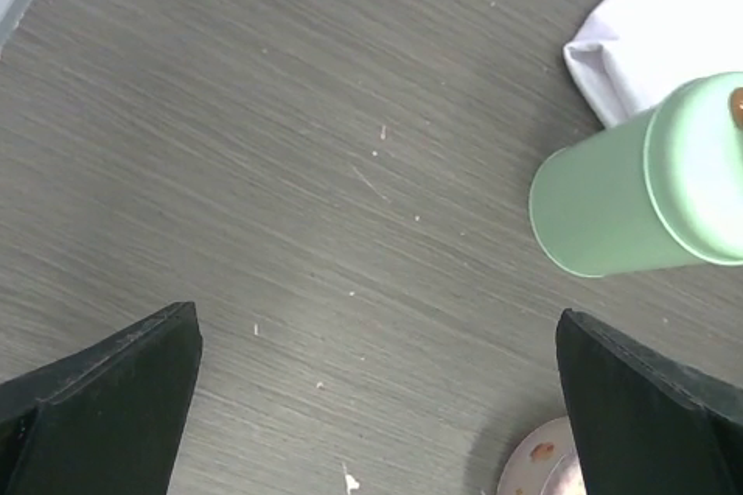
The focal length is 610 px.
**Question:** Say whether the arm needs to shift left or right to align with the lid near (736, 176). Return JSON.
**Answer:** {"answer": "right"}

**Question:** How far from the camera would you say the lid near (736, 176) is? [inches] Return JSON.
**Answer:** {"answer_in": 12.8}

